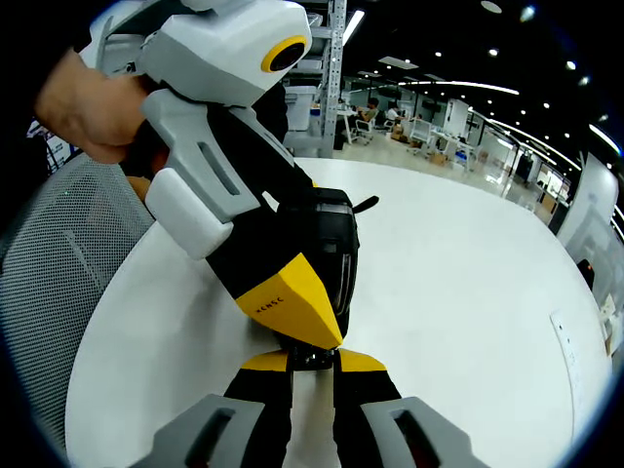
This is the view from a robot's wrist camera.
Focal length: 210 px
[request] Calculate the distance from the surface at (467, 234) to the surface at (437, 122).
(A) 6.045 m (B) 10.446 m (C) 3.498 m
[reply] (A)
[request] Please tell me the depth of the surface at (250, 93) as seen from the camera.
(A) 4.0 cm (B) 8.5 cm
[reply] (B)
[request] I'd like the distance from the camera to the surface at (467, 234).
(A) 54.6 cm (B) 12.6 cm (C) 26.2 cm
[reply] (C)
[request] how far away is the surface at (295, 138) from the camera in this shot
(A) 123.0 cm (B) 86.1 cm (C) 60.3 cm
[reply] (B)
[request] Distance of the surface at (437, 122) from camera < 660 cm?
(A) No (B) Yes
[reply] (B)
